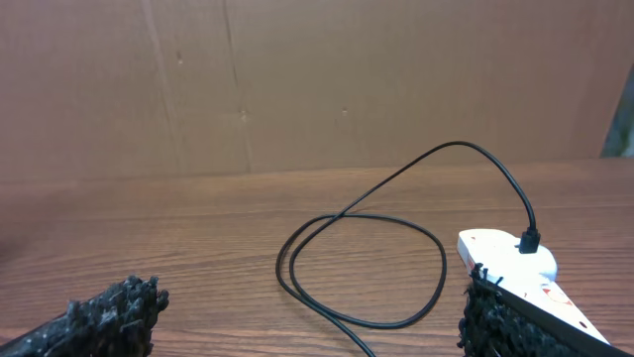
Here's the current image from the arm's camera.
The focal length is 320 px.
Q1. After giving the photo a quarter turn to the right, is the gripper above or below the socket strip @ column 510, row 255?
A) below
B) above
A1. B

Q2. In the camera image, does the plug @ column 529, row 239 fail to be on the gripper's right?
A) yes
B) no
A2. B

Q3. Turning the photo upside down by flipping it top to bottom, on which side would the socket strip @ column 510, row 255 appear, left or right?
A) left
B) right
A3. B

Q4. Suppose the picture were reflected as in a mirror. Where would the gripper sit relative to the plug @ column 529, row 239, left or right?
A) left
B) right
A4. B

